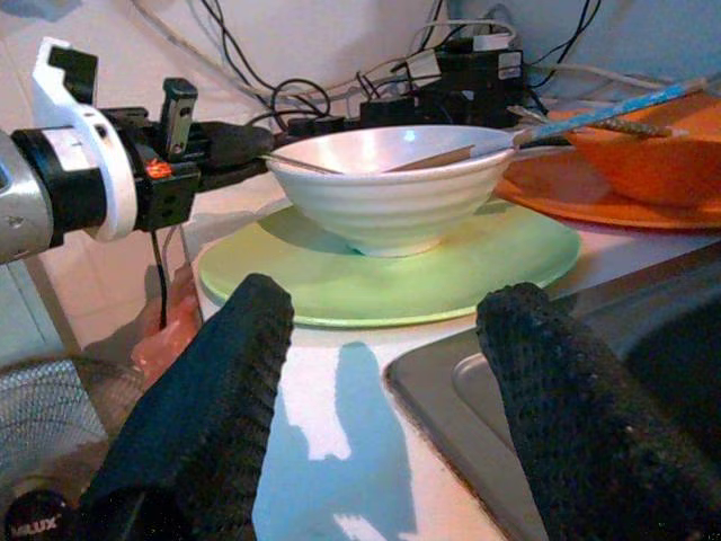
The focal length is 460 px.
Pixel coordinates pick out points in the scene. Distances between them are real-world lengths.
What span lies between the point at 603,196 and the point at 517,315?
1.038 ft

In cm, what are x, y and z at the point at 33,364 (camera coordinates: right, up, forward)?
(-52.8, -16.0, 72.6)

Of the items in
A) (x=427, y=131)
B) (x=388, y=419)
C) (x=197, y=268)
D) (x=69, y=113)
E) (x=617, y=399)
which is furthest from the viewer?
(x=427, y=131)

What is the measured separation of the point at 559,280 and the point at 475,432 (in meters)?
0.128

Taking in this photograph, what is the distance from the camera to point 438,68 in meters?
0.669

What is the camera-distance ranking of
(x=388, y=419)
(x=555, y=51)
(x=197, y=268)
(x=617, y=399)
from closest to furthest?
1. (x=617, y=399)
2. (x=388, y=419)
3. (x=197, y=268)
4. (x=555, y=51)

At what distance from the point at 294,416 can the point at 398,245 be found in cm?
12.3

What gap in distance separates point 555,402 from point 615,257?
0.239m

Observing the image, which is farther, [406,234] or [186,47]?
[186,47]

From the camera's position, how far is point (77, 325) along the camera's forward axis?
0.774m

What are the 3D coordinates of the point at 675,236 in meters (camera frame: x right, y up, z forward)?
(0.204, 0.019, 0.291)

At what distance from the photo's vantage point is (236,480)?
6.5cm

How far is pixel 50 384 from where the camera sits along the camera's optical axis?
72.1 centimetres

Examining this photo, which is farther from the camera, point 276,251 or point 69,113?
point 276,251

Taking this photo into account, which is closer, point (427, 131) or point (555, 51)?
point (427, 131)

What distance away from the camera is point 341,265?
0.282 m

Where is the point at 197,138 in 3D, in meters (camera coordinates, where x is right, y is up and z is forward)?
(-0.090, 0.071, 0.250)

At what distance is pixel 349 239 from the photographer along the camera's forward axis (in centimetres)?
27.0

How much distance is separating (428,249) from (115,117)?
18.7 centimetres

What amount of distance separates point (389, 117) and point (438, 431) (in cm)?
45.0

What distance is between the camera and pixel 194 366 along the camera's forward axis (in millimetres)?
69

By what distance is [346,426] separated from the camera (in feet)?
0.564

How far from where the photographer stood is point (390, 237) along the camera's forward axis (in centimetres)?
25.7
